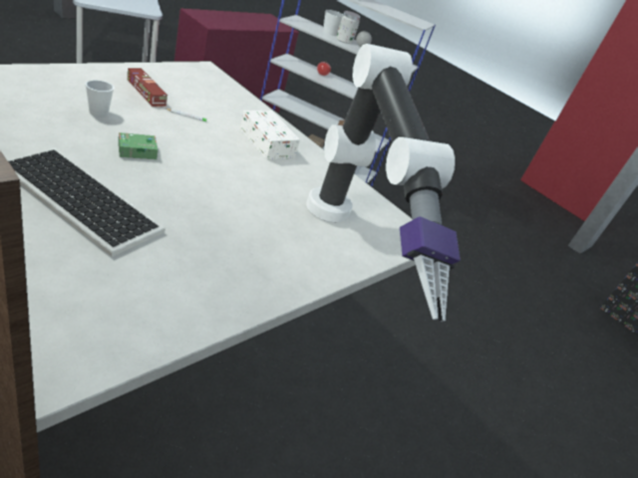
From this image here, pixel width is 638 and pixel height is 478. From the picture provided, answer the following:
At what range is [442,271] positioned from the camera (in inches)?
34.19

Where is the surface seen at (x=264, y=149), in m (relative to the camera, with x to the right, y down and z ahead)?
(-0.149, -0.245, 1.439)

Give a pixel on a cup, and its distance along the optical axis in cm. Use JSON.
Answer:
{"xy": [99, 97], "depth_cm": 133.3}

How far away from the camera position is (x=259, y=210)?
1.238 m

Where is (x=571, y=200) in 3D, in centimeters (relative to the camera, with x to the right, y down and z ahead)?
(163.3, -24.8, 338.5)

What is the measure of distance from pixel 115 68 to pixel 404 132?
1.093 m

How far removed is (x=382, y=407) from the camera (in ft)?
5.715

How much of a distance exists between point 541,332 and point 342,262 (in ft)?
4.980

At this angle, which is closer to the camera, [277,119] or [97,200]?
[97,200]

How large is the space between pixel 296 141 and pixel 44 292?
0.789 metres

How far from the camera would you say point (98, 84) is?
137.2 cm

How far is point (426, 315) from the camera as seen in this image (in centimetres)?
218.4

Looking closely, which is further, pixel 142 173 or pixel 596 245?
pixel 596 245

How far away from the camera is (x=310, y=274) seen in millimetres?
1104

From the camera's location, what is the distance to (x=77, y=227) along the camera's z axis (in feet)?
3.313

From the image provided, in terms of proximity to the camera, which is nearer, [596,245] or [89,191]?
[89,191]

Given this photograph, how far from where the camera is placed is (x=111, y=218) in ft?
3.422

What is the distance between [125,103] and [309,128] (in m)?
1.936
